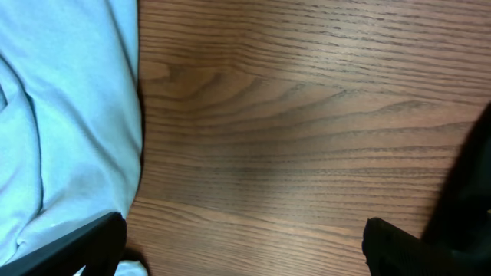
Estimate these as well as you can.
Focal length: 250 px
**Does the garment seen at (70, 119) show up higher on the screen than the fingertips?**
Yes.

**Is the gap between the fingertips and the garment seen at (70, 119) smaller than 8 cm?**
No.

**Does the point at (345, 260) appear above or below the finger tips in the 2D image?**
Below.

